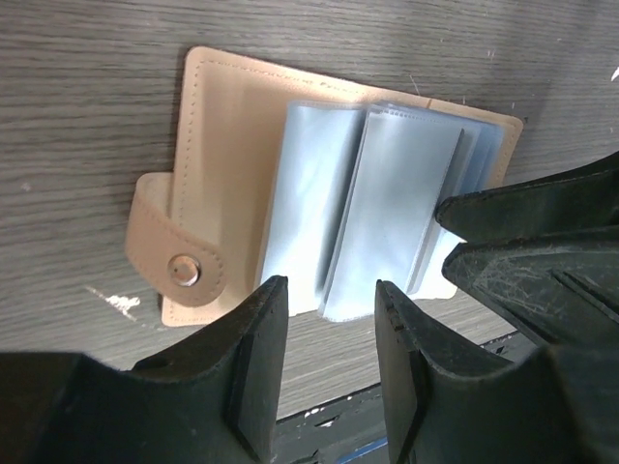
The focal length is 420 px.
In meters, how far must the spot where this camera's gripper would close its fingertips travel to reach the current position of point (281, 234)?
0.031

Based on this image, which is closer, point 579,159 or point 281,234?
point 281,234

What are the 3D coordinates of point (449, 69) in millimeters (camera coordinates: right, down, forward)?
(60, -70, 174)

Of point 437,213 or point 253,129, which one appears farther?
point 437,213

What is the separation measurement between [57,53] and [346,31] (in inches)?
3.55

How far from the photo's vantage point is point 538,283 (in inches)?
5.38

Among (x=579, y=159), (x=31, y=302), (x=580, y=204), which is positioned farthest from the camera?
(x=579, y=159)

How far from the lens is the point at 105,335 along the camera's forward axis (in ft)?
0.534

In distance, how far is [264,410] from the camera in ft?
0.333

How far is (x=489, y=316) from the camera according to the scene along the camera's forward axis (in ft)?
0.943

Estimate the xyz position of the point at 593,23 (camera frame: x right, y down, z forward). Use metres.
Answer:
(0.143, -0.105, 0.199)

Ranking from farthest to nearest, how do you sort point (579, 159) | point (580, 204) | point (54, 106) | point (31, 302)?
1. point (579, 159)
2. point (580, 204)
3. point (31, 302)
4. point (54, 106)

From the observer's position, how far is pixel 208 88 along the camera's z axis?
13.6 cm

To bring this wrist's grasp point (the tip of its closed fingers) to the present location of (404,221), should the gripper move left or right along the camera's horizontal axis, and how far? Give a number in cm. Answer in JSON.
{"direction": "right", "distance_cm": 3.7}

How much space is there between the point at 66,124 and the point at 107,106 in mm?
12

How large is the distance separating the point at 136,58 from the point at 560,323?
162 mm

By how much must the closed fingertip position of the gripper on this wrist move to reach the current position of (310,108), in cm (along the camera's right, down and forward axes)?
(-0.7, -6.3, 0.2)

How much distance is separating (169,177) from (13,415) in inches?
4.74

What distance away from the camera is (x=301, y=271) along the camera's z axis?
0.595ft

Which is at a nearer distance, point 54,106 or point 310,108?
point 54,106

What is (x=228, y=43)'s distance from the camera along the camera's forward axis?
0.134m

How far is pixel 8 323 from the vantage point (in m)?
0.145

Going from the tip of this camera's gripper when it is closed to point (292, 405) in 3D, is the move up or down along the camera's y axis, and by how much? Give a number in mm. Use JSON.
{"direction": "down", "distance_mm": 78}

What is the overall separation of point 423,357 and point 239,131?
0.103 metres

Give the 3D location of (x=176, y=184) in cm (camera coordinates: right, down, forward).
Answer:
(-4.5, -1.6, 14.7)

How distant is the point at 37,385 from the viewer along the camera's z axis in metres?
0.034

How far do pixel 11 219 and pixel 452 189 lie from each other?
171mm
